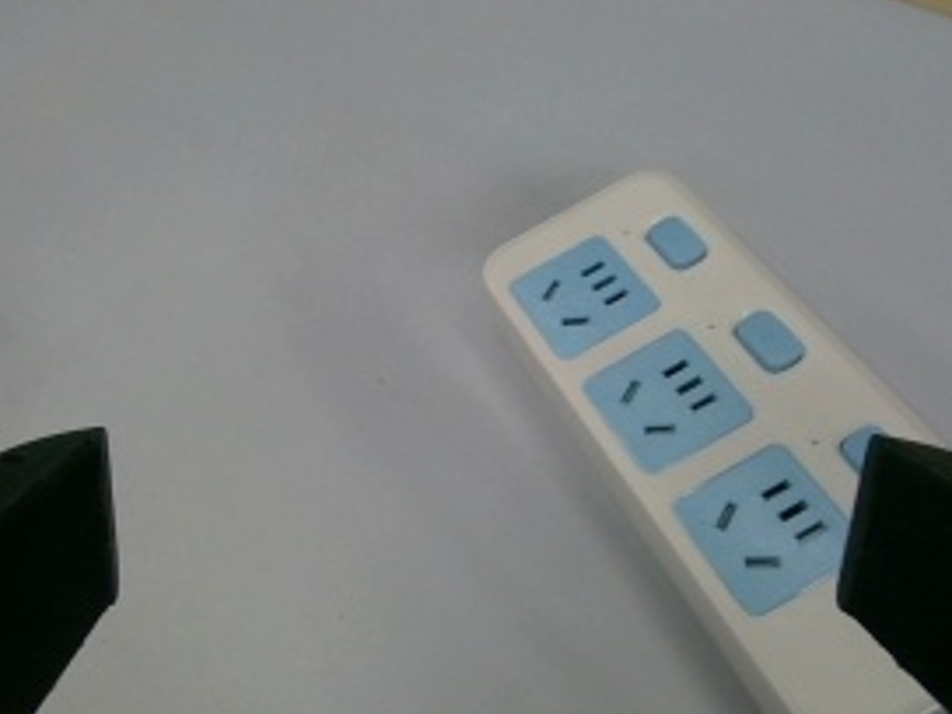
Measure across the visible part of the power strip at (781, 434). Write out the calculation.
True size ≈ 7.2 cm
Edge pixels: (640, 532), (868, 375)
Apparent size = √((868 − 640)² + (532 − 375)²) = 277 px
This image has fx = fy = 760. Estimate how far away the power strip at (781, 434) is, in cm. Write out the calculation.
Distance from the camera = focal length × true size / apparent size = 760 × 7.2 / 277 = 19.8 cm
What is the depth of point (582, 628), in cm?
21.4
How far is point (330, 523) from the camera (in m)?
0.248
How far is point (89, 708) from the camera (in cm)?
24.0
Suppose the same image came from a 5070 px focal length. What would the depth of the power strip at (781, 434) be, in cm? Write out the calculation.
Distance from the camera = focal length × true size / apparent size = 5070 × 7.2 / 277 = 131.8 cm
